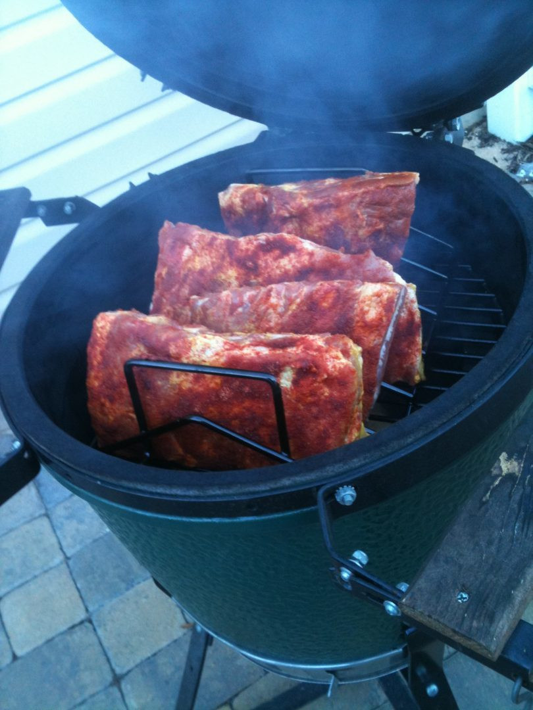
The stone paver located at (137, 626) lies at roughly 1088 mm from the camera.
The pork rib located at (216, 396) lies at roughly 727 mm from the camera.
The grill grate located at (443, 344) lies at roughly 848 mm from the camera.
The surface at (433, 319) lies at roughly 860 mm from the camera.
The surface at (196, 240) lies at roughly 851 mm from the camera.
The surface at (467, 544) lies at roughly 624 mm from the camera.
